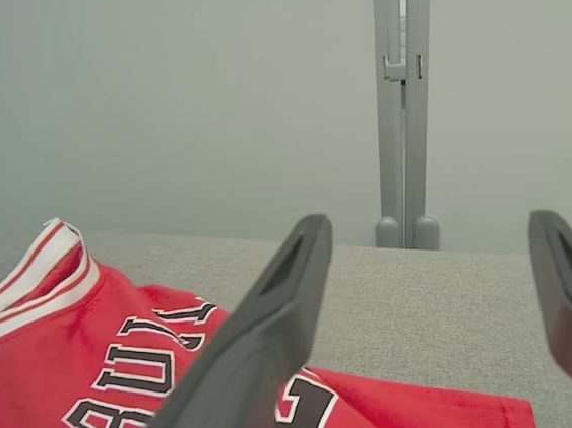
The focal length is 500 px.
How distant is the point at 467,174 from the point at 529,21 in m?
0.205

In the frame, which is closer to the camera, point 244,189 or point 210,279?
point 210,279

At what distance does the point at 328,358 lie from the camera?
34.0 centimetres

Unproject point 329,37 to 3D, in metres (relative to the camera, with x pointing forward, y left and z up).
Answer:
(0.607, -0.052, 0.216)

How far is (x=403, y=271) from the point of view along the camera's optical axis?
0.431m

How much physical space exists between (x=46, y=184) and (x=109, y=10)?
0.975 ft

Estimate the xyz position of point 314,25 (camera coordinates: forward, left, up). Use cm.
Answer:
(60.8, -3.4, 22.9)

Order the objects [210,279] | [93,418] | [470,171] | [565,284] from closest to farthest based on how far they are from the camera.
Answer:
[565,284] → [93,418] → [210,279] → [470,171]

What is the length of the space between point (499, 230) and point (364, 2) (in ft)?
1.134

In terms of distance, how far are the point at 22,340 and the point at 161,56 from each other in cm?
44.8

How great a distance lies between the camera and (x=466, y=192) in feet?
2.080

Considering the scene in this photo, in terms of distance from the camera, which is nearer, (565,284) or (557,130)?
(565,284)

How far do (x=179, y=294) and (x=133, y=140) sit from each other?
440 millimetres

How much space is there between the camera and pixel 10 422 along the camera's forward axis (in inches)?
12.11

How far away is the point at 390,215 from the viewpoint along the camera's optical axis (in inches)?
26.60

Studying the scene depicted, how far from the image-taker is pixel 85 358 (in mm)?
342

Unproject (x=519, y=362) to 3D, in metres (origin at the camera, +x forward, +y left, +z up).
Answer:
(0.311, -0.153, -0.100)

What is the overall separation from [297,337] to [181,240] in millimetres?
458

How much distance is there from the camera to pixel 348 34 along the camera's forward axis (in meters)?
0.597

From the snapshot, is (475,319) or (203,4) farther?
(203,4)

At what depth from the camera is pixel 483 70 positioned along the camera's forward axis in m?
0.564

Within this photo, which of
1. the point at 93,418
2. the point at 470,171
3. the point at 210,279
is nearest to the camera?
the point at 93,418

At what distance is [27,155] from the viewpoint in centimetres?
84.4
